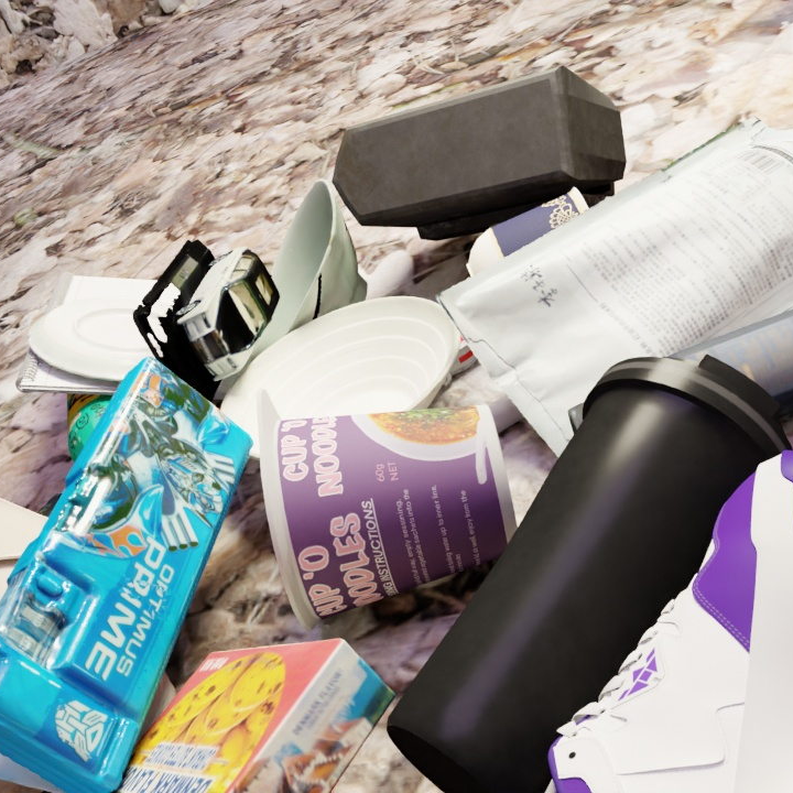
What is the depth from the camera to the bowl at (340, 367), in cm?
69.8
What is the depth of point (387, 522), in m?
0.50
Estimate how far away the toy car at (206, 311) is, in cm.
77.9
